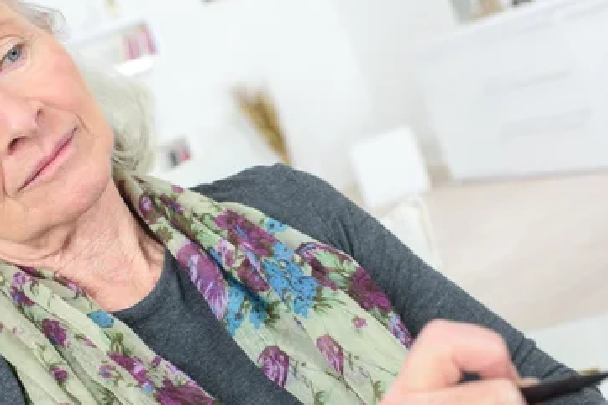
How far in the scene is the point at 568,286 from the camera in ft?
10.4

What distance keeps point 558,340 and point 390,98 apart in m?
5.34

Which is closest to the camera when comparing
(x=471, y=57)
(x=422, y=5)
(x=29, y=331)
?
(x=29, y=331)

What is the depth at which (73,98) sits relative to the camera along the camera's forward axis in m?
1.26

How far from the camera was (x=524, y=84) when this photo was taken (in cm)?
486

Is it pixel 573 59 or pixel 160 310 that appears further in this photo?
pixel 573 59

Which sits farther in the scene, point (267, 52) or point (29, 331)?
point (267, 52)

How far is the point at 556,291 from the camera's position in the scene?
318 cm

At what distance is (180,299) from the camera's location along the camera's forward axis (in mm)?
1313

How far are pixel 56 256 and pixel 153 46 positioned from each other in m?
5.67

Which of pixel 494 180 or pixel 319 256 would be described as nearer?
pixel 319 256

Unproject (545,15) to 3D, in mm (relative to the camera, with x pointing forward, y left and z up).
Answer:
(4523, -1073, 830)

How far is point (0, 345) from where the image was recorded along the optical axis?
3.86ft

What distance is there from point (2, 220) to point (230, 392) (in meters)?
0.36

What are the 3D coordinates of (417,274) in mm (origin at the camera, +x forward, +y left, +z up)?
(1404, -159, -102)

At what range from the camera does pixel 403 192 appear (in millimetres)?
5705

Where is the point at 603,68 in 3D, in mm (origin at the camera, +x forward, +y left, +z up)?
(4329, -1276, 571)

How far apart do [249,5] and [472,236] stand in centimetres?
338

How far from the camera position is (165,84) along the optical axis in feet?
22.6

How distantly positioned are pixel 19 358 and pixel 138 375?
5.6 inches

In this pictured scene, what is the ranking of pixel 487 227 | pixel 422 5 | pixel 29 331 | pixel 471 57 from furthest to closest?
pixel 422 5, pixel 471 57, pixel 487 227, pixel 29 331

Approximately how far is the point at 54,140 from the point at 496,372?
71 cm

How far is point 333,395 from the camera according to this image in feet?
4.09
